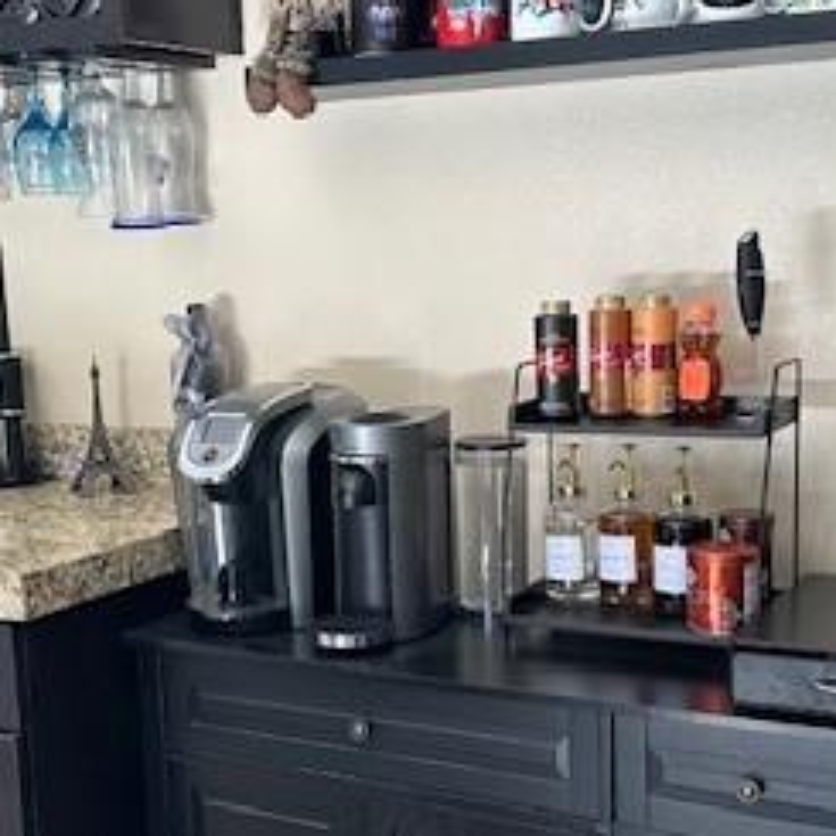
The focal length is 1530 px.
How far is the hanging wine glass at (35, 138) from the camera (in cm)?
267.2
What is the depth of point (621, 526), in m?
2.174
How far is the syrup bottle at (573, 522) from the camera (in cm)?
221.7
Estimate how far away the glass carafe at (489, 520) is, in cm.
223.6
